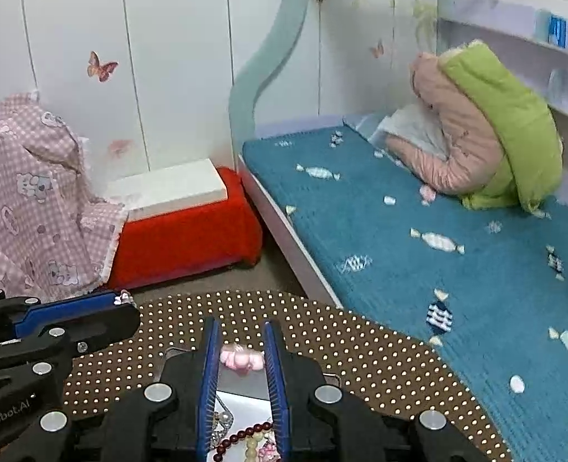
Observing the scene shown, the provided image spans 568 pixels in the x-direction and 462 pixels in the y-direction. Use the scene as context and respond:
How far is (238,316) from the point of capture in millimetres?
375

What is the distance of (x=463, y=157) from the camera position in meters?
1.02

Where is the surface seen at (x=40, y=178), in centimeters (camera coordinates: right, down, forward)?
(-72.9, -16.7, 83.5)

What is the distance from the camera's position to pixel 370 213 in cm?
104.8

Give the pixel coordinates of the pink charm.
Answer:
[240,360]

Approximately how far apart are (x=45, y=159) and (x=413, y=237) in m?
1.16

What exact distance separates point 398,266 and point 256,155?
2.511 feet

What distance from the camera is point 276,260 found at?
4.898 feet

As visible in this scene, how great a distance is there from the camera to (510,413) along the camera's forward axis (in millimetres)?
503

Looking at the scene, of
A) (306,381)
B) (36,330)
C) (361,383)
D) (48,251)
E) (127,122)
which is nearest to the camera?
(306,381)

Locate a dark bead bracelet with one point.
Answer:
(233,440)

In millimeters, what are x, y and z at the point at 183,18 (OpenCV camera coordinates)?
(-359, -829, 1100)

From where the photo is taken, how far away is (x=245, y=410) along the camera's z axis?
11.03 inches

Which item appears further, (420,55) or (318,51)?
(318,51)

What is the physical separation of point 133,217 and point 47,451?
3.996 feet

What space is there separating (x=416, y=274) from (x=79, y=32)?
4.602 feet

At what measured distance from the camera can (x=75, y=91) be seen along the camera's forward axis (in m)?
1.08

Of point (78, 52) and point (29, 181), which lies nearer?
point (29, 181)

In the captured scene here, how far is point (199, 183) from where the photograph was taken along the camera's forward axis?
127.5 centimetres
